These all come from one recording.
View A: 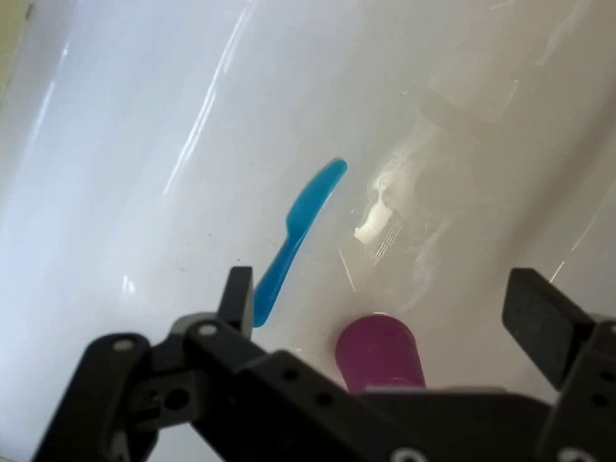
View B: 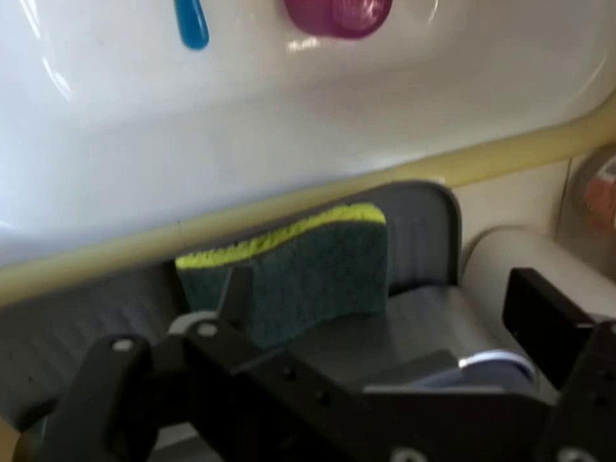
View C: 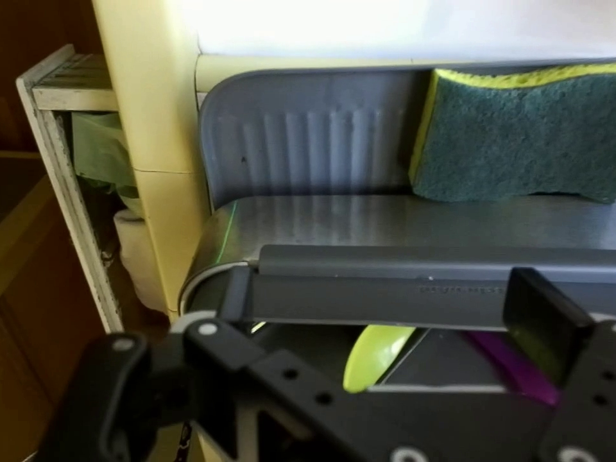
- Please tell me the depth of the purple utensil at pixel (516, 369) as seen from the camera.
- 24.5 centimetres
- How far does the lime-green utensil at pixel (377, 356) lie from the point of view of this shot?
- 23.5 centimetres
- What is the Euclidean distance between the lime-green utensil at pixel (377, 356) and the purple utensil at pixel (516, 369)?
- 7.4 centimetres
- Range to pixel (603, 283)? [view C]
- 23.5 centimetres
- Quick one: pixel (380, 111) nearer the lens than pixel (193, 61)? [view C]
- Yes
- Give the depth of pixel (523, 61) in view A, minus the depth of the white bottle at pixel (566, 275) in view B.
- 6.9 centimetres
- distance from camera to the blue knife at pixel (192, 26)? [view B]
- 38.4 centimetres
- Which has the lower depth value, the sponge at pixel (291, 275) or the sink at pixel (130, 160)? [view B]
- The sponge
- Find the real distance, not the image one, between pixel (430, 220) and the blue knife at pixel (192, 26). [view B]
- 25.1 centimetres
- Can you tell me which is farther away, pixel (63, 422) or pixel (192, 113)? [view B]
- Pixel (192, 113)
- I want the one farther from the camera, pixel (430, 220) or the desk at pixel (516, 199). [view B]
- The desk at pixel (516, 199)
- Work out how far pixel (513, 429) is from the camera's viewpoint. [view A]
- 8.7 centimetres
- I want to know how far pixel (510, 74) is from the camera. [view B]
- 35.4 centimetres
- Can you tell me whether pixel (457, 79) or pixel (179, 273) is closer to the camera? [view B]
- Pixel (179, 273)
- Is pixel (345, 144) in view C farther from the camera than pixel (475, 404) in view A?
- Yes
